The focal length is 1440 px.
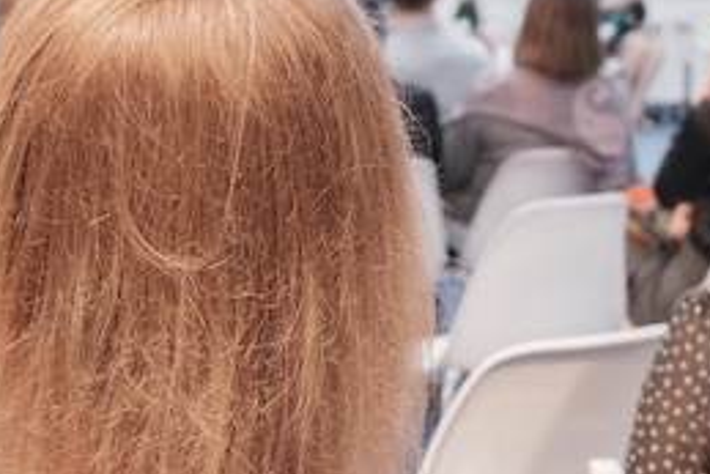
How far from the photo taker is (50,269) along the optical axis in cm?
73

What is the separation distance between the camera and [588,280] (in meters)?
3.26

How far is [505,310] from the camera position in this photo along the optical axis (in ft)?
10.6

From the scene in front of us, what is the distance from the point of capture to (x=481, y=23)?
9.53m

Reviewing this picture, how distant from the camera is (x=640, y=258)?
3.71 meters

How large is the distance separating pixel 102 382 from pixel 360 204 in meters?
0.16

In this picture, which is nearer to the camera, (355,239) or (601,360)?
(355,239)

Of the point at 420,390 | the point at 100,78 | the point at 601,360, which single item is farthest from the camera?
the point at 601,360

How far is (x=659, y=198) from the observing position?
333 centimetres

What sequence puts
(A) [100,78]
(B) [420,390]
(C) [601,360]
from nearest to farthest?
(A) [100,78]
(B) [420,390]
(C) [601,360]

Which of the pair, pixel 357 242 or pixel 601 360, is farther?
pixel 601 360

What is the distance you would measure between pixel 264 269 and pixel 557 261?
2.50m

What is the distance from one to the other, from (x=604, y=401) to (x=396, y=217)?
1.10 m

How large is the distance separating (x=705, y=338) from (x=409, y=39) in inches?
142

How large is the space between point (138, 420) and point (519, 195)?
11.1ft

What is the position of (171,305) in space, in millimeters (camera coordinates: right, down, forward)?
(-91, 35, 727)

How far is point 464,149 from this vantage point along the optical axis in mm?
4249

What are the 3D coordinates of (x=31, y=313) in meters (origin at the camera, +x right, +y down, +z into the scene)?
(-0.16, 0.04, 0.74)

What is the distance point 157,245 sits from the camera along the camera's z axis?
721 millimetres

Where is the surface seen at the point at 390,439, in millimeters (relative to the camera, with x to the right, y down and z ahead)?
(21, 118, 831)

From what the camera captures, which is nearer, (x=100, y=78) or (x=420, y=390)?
(x=100, y=78)

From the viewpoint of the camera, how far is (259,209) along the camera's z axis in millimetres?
734

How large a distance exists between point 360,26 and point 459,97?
4121 millimetres
